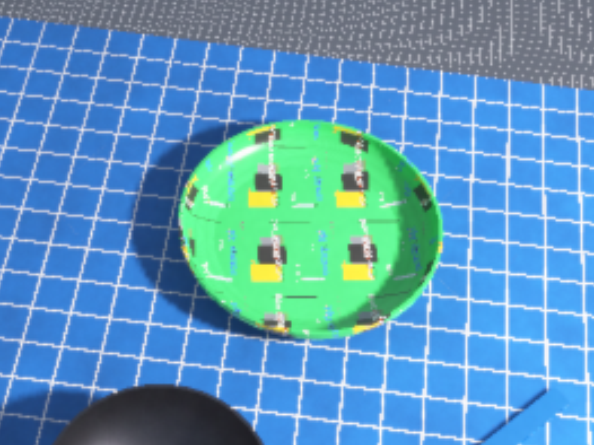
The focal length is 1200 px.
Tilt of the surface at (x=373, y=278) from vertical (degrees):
90
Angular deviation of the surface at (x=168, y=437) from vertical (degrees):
46
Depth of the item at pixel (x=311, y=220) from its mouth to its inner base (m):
0.029
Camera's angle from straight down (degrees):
37
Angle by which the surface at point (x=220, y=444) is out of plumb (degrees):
39
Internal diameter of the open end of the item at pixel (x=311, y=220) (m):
0.230
